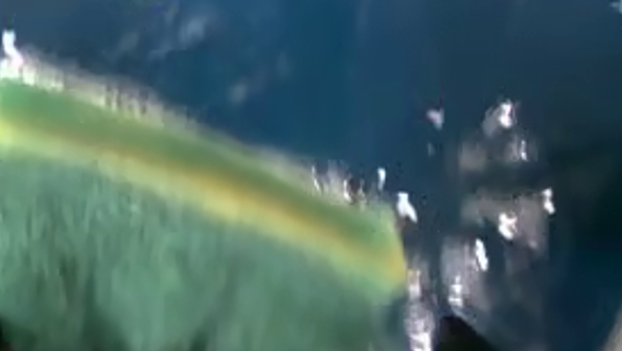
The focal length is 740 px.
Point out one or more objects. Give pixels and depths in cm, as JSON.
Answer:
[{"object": "green sponge", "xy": [133, 265], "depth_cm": 9.9}]

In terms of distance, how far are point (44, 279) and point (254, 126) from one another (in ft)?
0.131

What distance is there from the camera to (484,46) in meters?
0.118

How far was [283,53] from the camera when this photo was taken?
0.376 ft

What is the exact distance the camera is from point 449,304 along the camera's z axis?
0.435 ft

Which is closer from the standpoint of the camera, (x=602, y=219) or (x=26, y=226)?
(x=26, y=226)

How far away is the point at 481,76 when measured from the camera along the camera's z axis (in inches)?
4.70

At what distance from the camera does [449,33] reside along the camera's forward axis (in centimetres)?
11.6

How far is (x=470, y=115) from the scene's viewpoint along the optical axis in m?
0.121

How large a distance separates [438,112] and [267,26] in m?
0.031

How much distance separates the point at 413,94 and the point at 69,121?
2.11 inches

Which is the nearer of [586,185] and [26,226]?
[26,226]

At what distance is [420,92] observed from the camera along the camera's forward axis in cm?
11.9

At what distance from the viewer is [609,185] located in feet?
0.421

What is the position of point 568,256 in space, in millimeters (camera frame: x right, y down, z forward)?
(43, 13, 132)

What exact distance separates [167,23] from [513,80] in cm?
5.5

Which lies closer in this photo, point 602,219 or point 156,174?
point 156,174

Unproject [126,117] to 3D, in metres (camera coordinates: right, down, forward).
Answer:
(-0.029, -0.009, 0.113)
